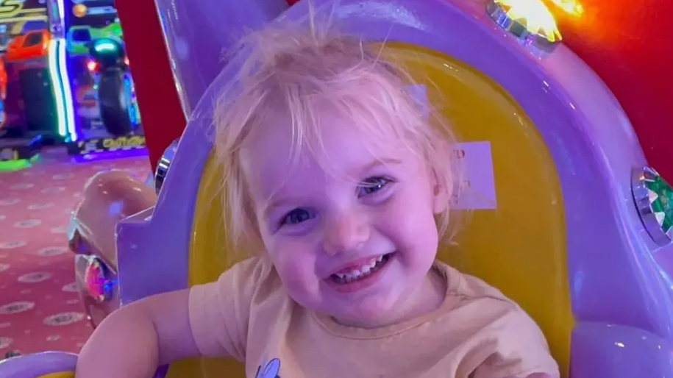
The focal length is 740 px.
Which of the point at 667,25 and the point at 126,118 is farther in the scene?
the point at 126,118

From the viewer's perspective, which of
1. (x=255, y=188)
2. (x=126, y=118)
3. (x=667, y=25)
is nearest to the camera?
(x=255, y=188)

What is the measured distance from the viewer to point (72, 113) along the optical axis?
3.05 m

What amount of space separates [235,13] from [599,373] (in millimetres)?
454

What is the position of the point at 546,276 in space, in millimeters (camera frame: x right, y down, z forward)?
(157, 65, 555)

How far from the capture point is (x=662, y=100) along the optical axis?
0.68m

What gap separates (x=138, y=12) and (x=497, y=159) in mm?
721

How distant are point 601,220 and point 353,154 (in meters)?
0.18

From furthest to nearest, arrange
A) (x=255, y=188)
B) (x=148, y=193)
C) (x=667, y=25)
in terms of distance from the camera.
(x=148, y=193) > (x=667, y=25) > (x=255, y=188)

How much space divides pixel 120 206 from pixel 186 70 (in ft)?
1.06

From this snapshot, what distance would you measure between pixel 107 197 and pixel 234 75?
0.45 meters

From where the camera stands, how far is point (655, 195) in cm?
54

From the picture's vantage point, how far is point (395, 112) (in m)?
0.53

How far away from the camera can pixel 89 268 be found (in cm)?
103

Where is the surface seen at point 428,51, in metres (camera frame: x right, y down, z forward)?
(0.07, -0.11, 0.59)

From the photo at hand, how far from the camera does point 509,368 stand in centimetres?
50

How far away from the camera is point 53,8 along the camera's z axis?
305cm

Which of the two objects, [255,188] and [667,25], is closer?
[255,188]

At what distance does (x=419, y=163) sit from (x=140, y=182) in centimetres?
60

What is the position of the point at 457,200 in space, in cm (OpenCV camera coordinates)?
(10, 1, 58)

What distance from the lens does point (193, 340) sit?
0.64 metres

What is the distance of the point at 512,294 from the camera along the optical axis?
575 mm

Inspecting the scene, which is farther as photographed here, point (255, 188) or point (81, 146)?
point (81, 146)
